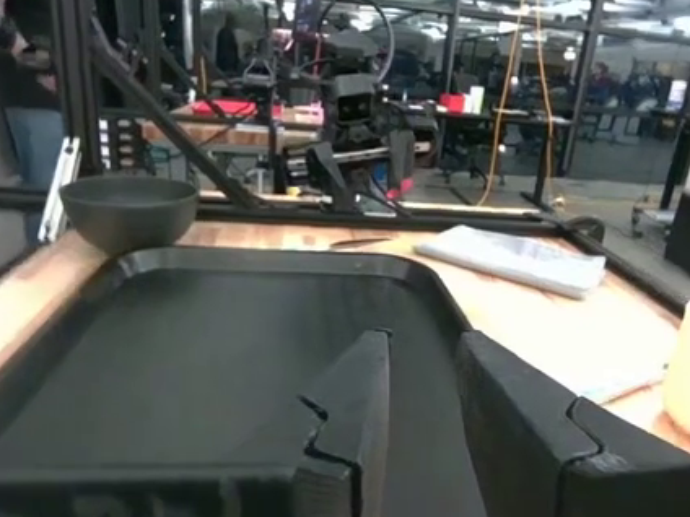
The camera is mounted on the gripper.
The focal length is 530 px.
Query: Taking depth into account, what's the distance between the surface at (x=425, y=57) and the surface at (x=539, y=425)?
Result: Roughly 468.6 centimeters.
Query: what is distance of the surface at (x=467, y=189) to the camera
Result: It's about 475.8 centimeters away.
Query: Out of the surface at (x=402, y=147) and the surface at (x=231, y=504), which one is the farther away?
Result: That's the surface at (x=402, y=147).
Query: Where along the depth axis is the surface at (x=539, y=425), counting from the camera?
Result: Roughly 6.6 centimeters.
